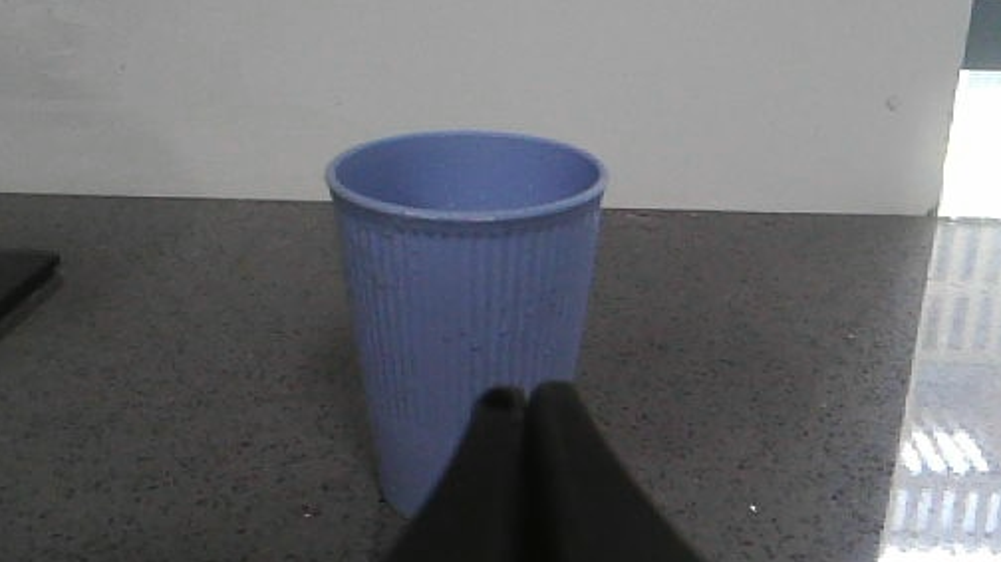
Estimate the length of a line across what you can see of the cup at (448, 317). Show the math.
Actual span ~ 6.7 cm
Opposite edges: (355, 334), (588, 293)
Apparent span = sqrt((588 - 355)**2 + (334 - 293)**2) = 237 px
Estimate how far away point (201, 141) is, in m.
0.563
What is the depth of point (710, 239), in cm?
52.8
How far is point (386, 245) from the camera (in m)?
0.251
